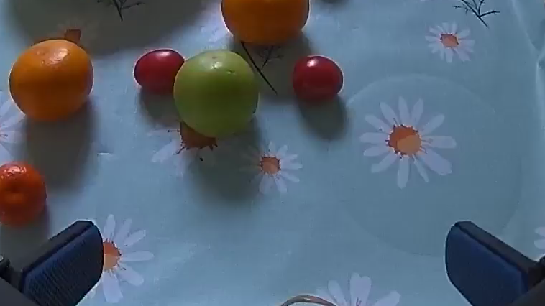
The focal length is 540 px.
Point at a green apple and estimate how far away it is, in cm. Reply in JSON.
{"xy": [213, 90], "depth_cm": 31.9}
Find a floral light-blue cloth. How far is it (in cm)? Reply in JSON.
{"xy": [309, 223], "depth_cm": 31.2}
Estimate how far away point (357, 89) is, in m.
0.37
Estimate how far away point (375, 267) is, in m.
0.30
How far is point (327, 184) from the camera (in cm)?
32.8
